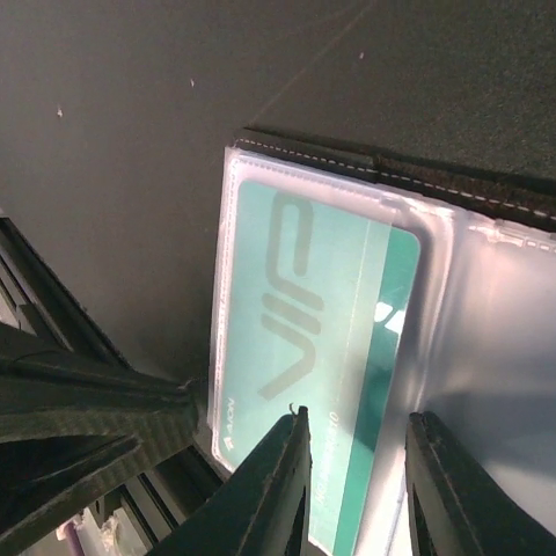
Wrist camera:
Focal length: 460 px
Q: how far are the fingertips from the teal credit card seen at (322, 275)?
36 mm
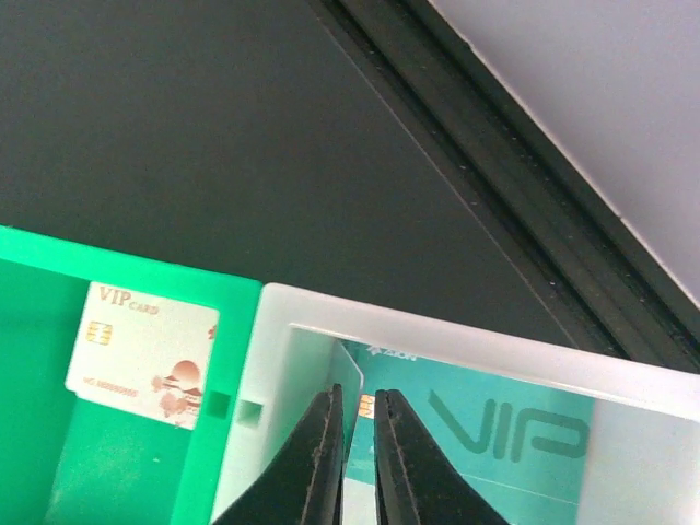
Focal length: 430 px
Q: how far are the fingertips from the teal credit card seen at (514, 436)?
86 mm
